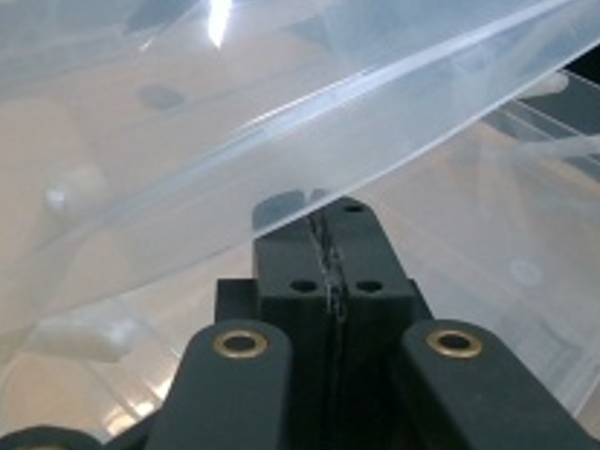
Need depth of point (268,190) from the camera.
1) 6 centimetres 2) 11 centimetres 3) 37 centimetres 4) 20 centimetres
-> 2
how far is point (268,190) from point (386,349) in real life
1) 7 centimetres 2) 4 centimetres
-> 2
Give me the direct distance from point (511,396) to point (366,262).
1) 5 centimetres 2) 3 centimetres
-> 2
